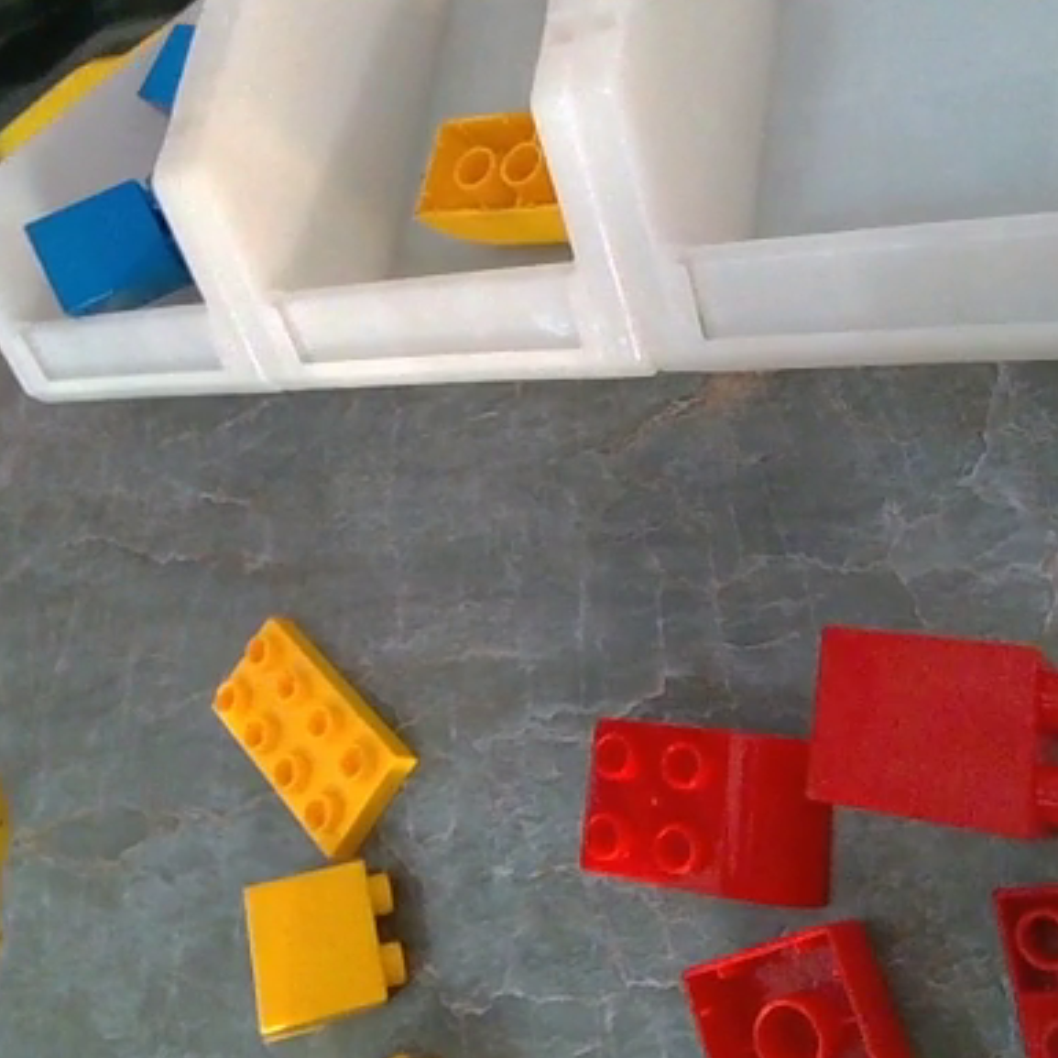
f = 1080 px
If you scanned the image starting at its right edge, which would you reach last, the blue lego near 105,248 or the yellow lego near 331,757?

The blue lego.

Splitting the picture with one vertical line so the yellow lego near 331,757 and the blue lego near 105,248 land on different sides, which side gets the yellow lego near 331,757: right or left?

Right.

